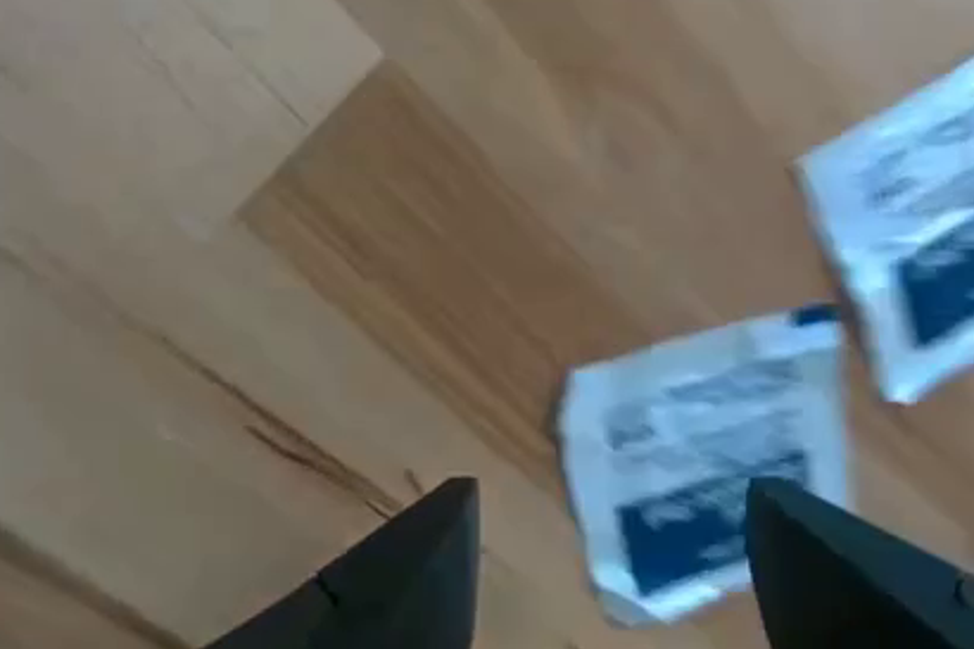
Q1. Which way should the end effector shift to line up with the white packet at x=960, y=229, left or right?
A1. Right.

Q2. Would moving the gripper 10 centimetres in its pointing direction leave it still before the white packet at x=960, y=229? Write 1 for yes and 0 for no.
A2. 0

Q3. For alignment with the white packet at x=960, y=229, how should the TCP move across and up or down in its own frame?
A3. Right 7.1 centimetres, up 2.9 centimetres.

